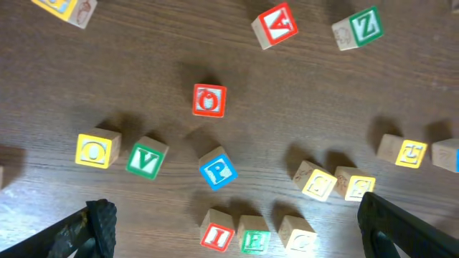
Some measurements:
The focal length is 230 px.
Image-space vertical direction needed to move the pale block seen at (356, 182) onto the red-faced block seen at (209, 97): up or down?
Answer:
Up.
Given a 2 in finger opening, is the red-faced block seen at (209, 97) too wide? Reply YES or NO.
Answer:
NO.
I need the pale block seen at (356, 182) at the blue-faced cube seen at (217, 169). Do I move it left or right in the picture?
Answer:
Left.
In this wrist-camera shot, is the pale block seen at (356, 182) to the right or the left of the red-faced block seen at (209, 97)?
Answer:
Right.
